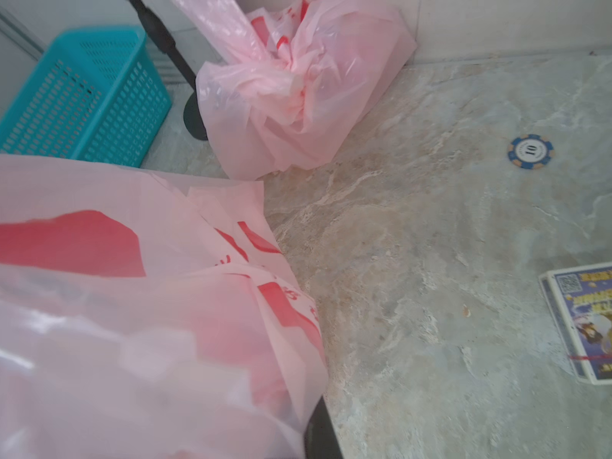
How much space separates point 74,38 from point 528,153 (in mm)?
781

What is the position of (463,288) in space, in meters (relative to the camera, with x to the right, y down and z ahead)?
(0.165, 0.058, 0.270)

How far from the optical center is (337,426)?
258mm

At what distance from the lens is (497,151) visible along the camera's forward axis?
31.1 centimetres

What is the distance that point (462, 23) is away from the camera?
33.2 cm

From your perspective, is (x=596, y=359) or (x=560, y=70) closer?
(x=596, y=359)

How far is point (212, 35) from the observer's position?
302 millimetres

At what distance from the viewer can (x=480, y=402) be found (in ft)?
0.77

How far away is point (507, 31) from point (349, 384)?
0.43m

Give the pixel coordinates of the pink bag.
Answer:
(105, 318)

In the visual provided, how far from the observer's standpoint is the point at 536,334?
0.790ft

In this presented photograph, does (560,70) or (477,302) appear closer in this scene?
(477,302)

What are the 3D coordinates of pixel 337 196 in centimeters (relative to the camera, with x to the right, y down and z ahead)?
(4.1, -4.1, 34.8)

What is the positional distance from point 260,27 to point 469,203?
297mm

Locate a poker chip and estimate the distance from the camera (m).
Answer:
(529,152), 0.300 m

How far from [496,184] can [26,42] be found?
90.1 centimetres

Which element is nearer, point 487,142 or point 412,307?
point 412,307

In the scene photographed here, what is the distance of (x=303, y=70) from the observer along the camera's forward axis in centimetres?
27.1

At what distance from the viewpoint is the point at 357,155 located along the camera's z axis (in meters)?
0.36

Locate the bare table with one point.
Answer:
(422, 238)
